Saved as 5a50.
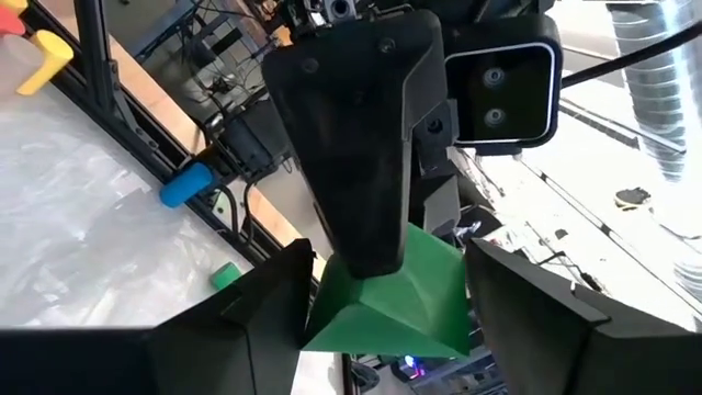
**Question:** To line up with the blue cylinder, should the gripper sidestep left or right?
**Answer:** left

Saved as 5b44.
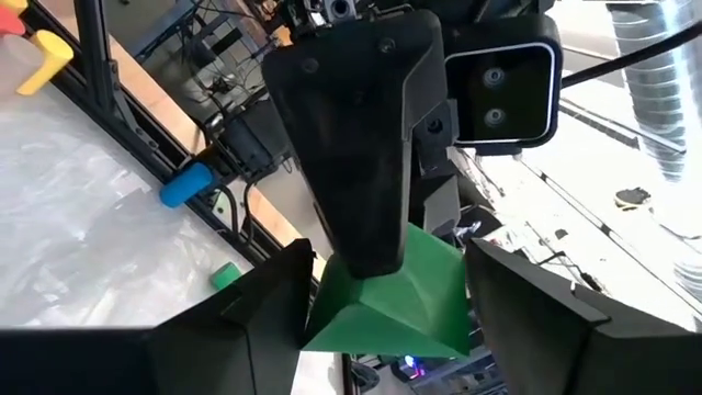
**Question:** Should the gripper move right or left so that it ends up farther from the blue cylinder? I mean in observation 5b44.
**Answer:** right

